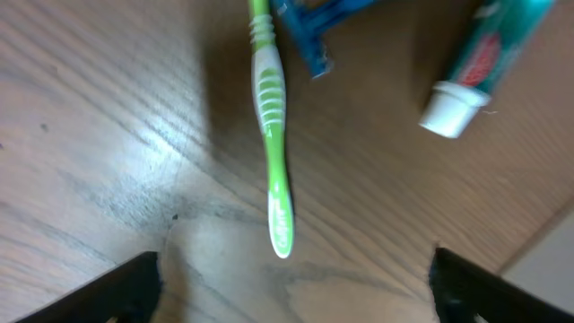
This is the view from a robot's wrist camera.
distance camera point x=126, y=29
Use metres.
0.125 m
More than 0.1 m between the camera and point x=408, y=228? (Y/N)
Y
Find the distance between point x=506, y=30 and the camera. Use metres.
0.124 m
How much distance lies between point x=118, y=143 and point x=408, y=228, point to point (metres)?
0.172 m
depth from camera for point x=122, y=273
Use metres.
0.081 m
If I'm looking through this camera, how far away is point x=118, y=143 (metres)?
0.142 m
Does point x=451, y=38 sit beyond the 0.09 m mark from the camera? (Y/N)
Y
